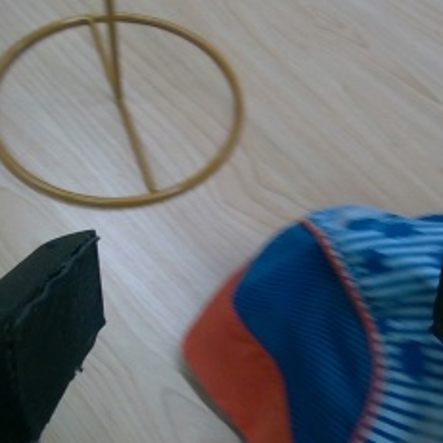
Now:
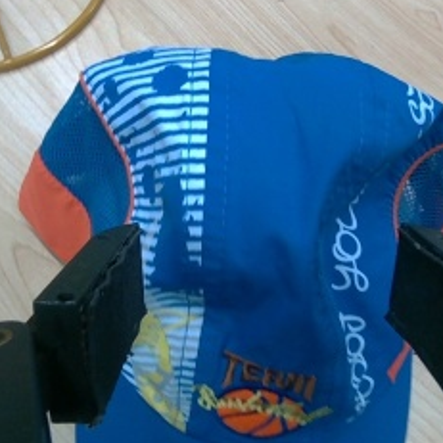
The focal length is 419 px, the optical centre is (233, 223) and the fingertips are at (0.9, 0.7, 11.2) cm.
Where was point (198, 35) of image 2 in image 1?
[326, 175]
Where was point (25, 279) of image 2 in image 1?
[176, 429]
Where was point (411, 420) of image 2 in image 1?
out of view
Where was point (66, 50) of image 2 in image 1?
[205, 185]
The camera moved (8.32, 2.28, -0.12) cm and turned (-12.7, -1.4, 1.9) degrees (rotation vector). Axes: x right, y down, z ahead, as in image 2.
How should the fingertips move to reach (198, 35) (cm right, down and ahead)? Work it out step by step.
Same point in image 1: (326, 175)
Lens distortion: small
With the camera's turn undone = (326, 175) rotated by (12.7, 1.4, -1.9) degrees = (339, 73)
Disparity in x = 339 − 198 = 141 px
Pixels from centre = 339 − 233 = 106 px
Depth = (focal length × move right − pixels from centre × move ahead) ÷ disparity = (419 × 8.32 − 106 × (-0.12)) ÷ 141 = (3486.08 − (-12.72)) ÷ 141 = 3498.8 ÷ 141 = 24.8 cm
Right of the camera = (x − centre x) × depth ÷ focal length = (198 − 233) × 24.8 ÷ 419 = -2.1 cm
Down from the camera = (y − centre y) × depth ÷ focal length = (35 − 223) × 24.8 ÷ 419 = -11.1 cm
Offset = (right, down, depth) − fingertips = (-2.1, -11.1, 24.8) − (0.9, 0.7, 11.2) = (-3.0, -11.8, 13.6) cm
Between the fingers? no
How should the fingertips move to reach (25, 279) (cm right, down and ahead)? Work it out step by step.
Same point in image 1: (176, 429)
Lens distortion: small
With the camera's turn undone = (176, 429) rotated by (12.7, 1.4, -1.9) degrees = (195, 324)
Disparity in x = 195 − 25 = 170 px
Pixels from centre = 195 − 233 = -38 px
Depth = (focal length × move right − pixels from centre × move ahead) ÷ disparity = (419 × 8.32 − (-38) × (-0.12)) ÷ 170 = (3486.08 − 4.56) ÷ 170 = 3481.52 ÷ 170 = 20.5 cm
Right of the camera = (x − centre x) × depth ÷ focal length = (25 − 233) × 20.5 ÷ 419 = -10.2 cm
Down from the camera = (y − centre y) × depth ÷ focal length = (279 − 223) × 20.5 ÷ 419 = 2.7 cm
Offset = (right, down, depth) − fingertips = (-10.2, 2.7, 20.5) − (0.9, 0.7, 11.2) = (-11.1, 2.0, 9.3) cm
Between the fingers? no
